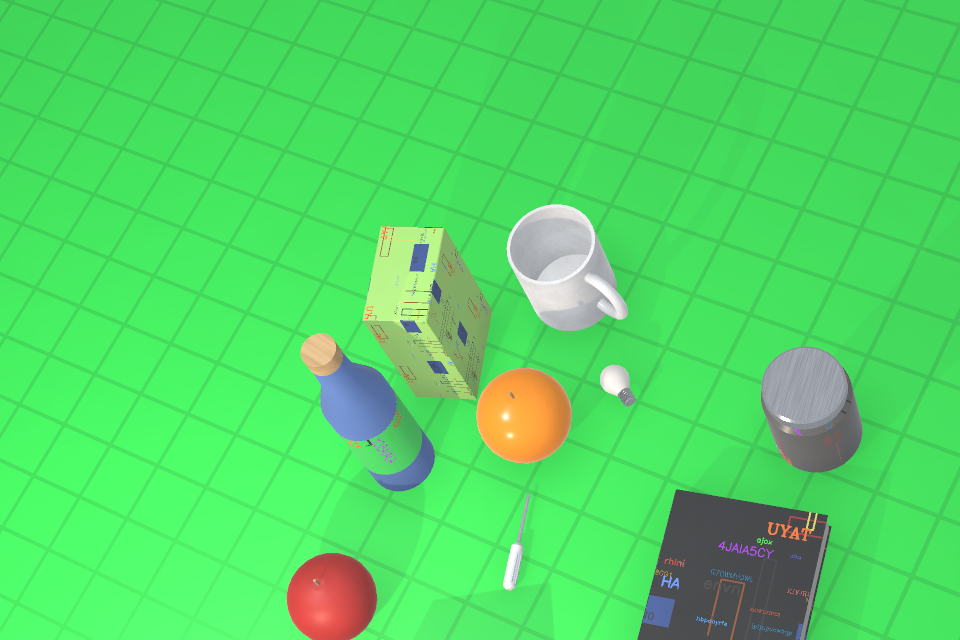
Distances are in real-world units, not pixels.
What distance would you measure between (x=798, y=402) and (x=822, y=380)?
0.087 ft

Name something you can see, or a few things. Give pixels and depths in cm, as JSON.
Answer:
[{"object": "bulb", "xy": [617, 383], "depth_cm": 183.4}, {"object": "jar", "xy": [811, 409], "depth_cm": 168.6}]

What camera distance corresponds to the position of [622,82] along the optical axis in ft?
6.553

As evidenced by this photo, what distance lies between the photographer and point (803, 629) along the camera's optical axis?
1.704 meters

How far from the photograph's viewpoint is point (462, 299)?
184.0cm

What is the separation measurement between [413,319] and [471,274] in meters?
0.125

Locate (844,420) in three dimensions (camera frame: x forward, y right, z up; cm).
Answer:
(170.3, 29.5, -8.1)

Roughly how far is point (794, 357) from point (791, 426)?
5.7 cm

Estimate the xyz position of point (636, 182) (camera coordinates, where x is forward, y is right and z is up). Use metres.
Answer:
(1.945, 0.144, 0.127)

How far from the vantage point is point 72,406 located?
6.557ft

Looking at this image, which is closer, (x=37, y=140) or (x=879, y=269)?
(x=879, y=269)

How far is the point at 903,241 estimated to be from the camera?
1.847 m

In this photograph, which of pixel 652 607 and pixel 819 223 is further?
pixel 819 223

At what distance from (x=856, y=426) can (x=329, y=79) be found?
664mm

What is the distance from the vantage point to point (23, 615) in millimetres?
1913

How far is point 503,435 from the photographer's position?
179.3 cm

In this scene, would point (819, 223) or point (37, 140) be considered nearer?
point (819, 223)

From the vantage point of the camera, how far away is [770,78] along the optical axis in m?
1.956
